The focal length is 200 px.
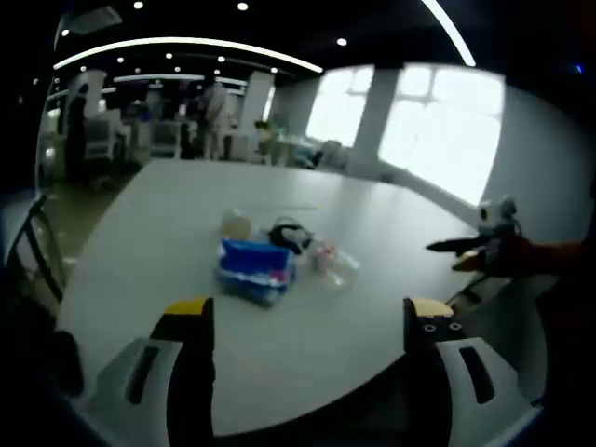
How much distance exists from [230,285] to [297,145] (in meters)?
3.041

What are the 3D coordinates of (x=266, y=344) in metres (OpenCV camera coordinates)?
(-0.054, 0.176, 0.234)

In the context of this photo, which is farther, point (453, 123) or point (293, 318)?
point (453, 123)

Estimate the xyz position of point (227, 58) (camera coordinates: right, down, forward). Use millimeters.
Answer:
(-1931, -4010, 3432)

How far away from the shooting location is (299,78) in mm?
4665

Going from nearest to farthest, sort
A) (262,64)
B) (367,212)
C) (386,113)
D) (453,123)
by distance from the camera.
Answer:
1. (367,212)
2. (453,123)
3. (386,113)
4. (262,64)

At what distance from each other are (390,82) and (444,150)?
1.471 m

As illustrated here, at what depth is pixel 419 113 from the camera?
2.133 m

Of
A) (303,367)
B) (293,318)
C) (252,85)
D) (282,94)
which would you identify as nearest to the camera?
(303,367)

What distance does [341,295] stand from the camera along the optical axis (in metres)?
0.363

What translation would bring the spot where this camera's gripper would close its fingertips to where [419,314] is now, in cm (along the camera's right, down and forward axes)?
(6.1, -0.2, -4.4)

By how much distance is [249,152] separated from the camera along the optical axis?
9.256 feet

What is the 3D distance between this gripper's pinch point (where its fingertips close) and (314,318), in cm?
20.9

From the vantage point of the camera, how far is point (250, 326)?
25.3cm

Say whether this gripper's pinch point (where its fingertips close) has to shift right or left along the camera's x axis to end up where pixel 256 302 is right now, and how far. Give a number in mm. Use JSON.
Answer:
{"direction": "left", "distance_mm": 78}

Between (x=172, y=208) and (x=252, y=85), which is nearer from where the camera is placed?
(x=172, y=208)

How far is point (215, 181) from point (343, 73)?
13.453ft

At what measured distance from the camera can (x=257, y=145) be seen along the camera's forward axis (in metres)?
2.897

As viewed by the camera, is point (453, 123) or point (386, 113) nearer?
point (453, 123)

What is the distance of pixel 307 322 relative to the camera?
0.943 ft

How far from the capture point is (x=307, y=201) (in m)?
0.796

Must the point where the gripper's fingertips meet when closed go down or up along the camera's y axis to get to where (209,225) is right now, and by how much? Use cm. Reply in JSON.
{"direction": "up", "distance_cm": 3.3}

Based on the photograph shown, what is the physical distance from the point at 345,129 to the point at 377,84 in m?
1.146

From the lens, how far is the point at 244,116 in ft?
15.969

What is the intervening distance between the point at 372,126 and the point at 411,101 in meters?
0.802

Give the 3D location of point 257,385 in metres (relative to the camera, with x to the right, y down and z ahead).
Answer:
(-0.058, 0.203, 0.172)

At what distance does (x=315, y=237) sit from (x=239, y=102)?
5.729 meters
